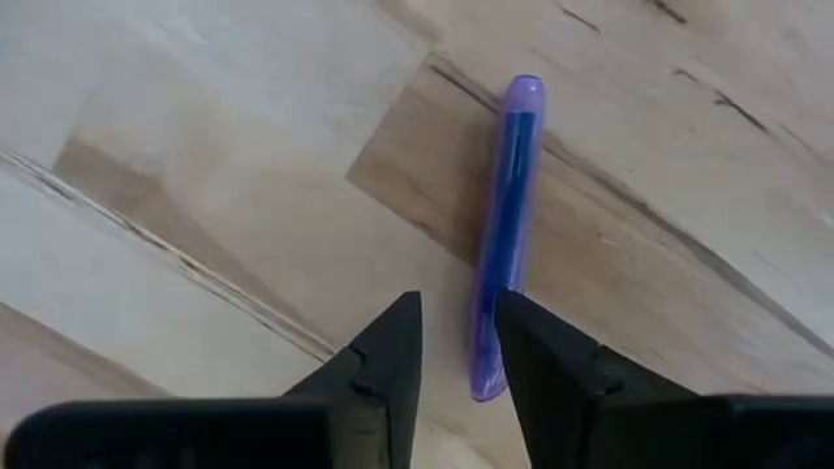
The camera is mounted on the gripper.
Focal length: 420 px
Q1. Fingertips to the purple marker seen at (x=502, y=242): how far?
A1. 0.8 in.

